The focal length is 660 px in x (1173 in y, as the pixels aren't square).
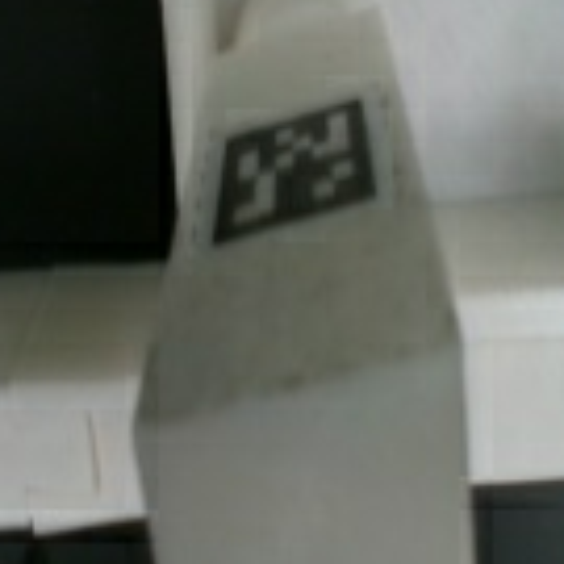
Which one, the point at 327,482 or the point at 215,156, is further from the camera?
the point at 215,156

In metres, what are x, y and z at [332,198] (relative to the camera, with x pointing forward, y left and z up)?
(0.082, -0.006, 0.006)

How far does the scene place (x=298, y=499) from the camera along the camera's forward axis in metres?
0.066

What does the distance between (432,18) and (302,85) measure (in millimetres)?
54

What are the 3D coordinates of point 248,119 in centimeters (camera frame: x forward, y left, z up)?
(10.2, 0.5, 1.4)

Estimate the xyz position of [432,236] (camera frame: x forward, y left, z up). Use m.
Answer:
(0.073, -0.017, 0.003)

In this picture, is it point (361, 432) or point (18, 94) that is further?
point (18, 94)

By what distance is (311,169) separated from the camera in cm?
8.8

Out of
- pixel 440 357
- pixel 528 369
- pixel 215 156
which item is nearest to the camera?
pixel 440 357

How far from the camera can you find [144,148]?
156 mm

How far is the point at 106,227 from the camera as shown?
16.2 centimetres

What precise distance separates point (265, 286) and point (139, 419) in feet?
0.055

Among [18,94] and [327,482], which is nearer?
[327,482]

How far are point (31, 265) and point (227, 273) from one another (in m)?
0.104

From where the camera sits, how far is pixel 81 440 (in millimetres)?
144

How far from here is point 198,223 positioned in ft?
0.281

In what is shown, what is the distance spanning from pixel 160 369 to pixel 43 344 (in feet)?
0.299

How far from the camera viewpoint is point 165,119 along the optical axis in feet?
0.507

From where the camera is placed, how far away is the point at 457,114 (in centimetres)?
15.3

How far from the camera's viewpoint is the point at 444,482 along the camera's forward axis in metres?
0.065

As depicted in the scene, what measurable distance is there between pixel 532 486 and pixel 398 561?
12.9cm

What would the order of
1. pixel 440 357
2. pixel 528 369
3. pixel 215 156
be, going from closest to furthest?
pixel 440 357
pixel 215 156
pixel 528 369

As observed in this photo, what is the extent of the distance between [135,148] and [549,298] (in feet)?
0.309
